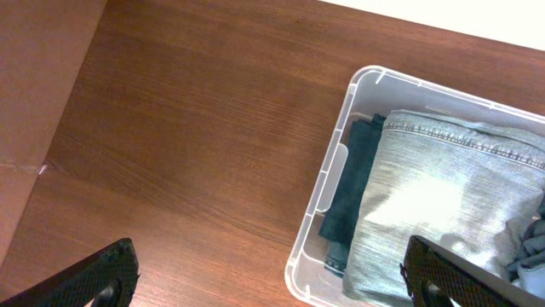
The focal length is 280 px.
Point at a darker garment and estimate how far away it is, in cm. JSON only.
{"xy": [364, 136], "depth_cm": 39.6}
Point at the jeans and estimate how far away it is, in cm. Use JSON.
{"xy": [453, 192], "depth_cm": 32.6}
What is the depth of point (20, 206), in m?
0.478
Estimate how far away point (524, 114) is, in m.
0.320
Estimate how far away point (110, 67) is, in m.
0.506
